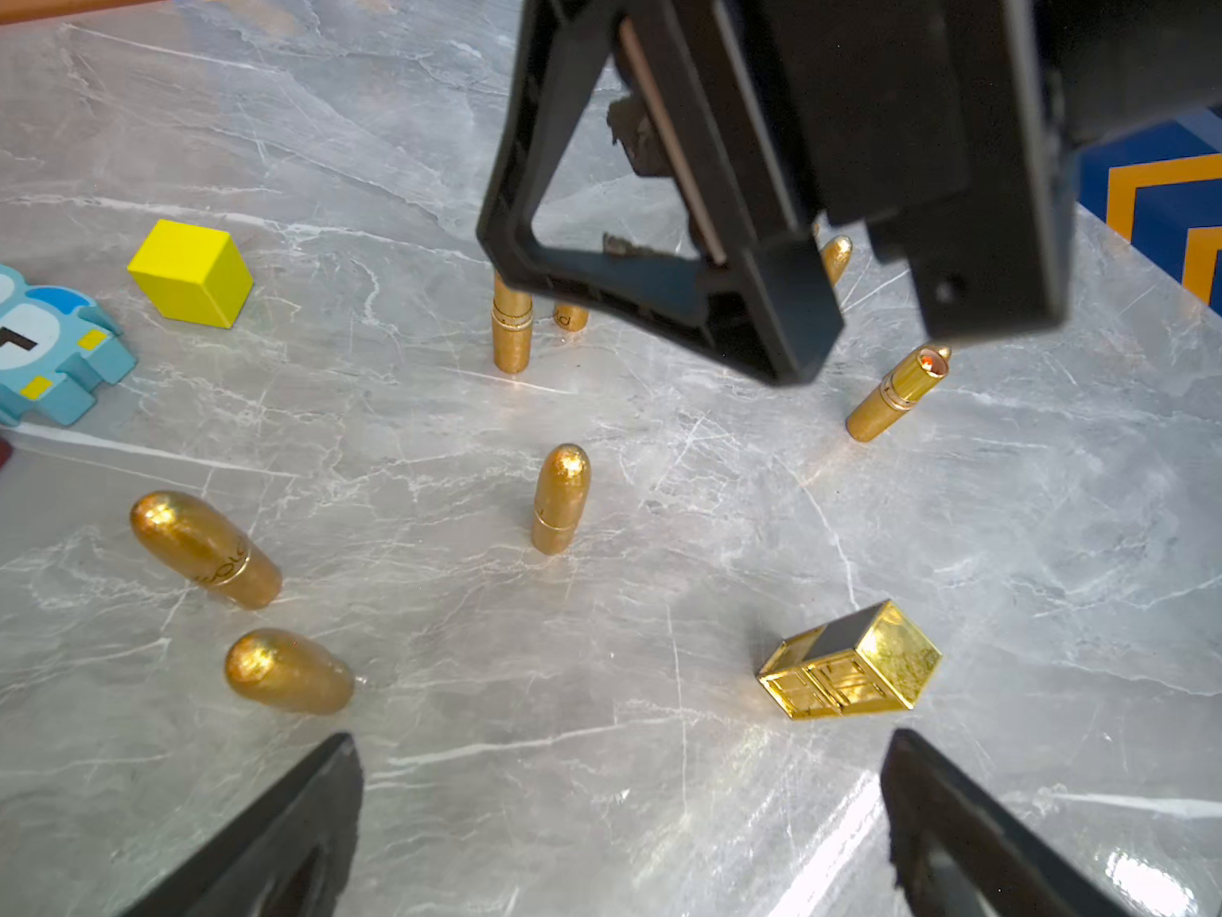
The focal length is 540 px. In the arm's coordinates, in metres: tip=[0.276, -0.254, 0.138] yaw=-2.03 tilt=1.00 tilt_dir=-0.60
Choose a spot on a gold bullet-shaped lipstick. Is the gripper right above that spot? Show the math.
Gold bullet-shaped lipstick: at (183, 530)
Spot straight below the gripper: (557, 768)
Offset right in the picture ~ -0.114 m
Offset up in the picture ~ 0.054 m
Picture right, in the arm's axes = (cos(yaw), sin(yaw)) = (cos(-2.03), sin(-2.03)) = (-0.443, -0.896)
Picture up, in the arm's axes = (-sin(yaw), cos(yaw)) = (0.896, -0.443)
Move = offset right * picture right + offset up * picture up = -0.114 * (-0.443, -0.896) + 0.054 * (0.896, -0.443) = (0.099, 0.078) m
Goal = tip + move = (0.276, -0.254) + (0.099, 0.078) = (0.375, -0.176) m
Distance to move = sqrt(0.099**2 + 0.078**2) = 0.126 m
Lined up (within 0.02 m)? 0.126 >= 0.02, so no
